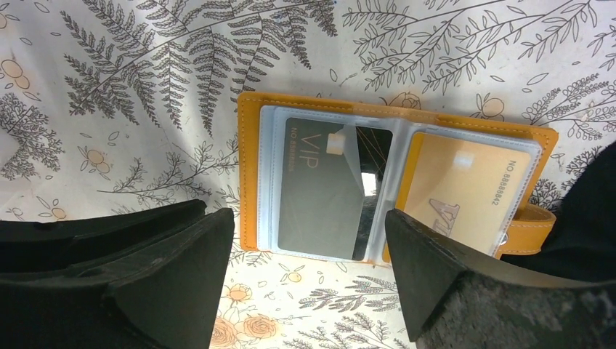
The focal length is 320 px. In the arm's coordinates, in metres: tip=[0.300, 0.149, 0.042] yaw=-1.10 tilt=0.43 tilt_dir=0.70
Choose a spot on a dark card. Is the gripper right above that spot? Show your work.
Dark card: pixel (319, 189)
Spot straight below the gripper: (315, 189)
Error right in the picture ≈ 0.003 m
Error up in the picture ≈ 0.000 m
Picture right, in the arm's axes = (cos(yaw), sin(yaw)) = (cos(-1.10), sin(-1.10)) = (0.454, -0.891)
Picture up, in the arm's axes = (-sin(yaw), cos(yaw)) = (0.891, 0.454)
Move = error right × picture right + error up × picture up = 0.003 × (0.454, -0.891) + 0.000 × (0.891, 0.454) = (0.001, -0.003) m
Target = tip + move = (0.300, 0.149) + (0.001, -0.003) = (0.301, 0.146) m
Length of the move = √(0.001² + (-0.003)²) = 0.003 m
Lined up (within 0.02 m)? 0.003 < 0.02, so yes
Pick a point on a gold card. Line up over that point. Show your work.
Gold card: pixel (465, 189)
Spot straight below the gripper: (315, 189)
Error right in the picture ≈ 0.078 m
Error up in the picture ≈ 0.005 m
Picture right, in the arm's axes = (cos(yaw), sin(yaw)) = (cos(-1.10), sin(-1.10)) = (0.454, -0.891)
Picture up, in the arm's axes = (-sin(yaw), cos(yaw)) = (0.891, 0.454)
Move = error right × picture right + error up × picture up = 0.078 × (0.454, -0.891) + 0.005 × (0.891, 0.454) = (0.040, -0.067) m
Target = tip + move = (0.300, 0.149) + (0.040, -0.067) = (0.340, 0.082) m
Length of the move = √(0.040² + (-0.067)²) = 0.078 m
Lined up already (within 0.02 m)? 0.078 ≥ 0.02, so no
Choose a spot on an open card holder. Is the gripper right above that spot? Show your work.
Open card holder: pixel (251, 182)
Spot straight below the gripper: (315, 189)
Error right in the picture ≈ -0.037 m
Error up in the picture ≈ 0.001 m
Picture right, in the arm's axes = (cos(yaw), sin(yaw)) = (cos(-1.10), sin(-1.10)) = (0.454, -0.891)
Picture up, in the arm's axes = (-sin(yaw), cos(yaw)) = (0.891, 0.454)
Move = error right × picture right + error up × picture up = -0.037 × (0.454, -0.891) + 0.001 × (0.891, 0.454) = (-0.016, 0.033) m
Target = tip + move = (0.300, 0.149) + (-0.016, 0.033) = (0.284, 0.182) m
Length of the move = √((-0.016)² + 0.033²) = 0.037 m
Lined up (within 0.02 m)? 0.037 ≥ 0.02, so no
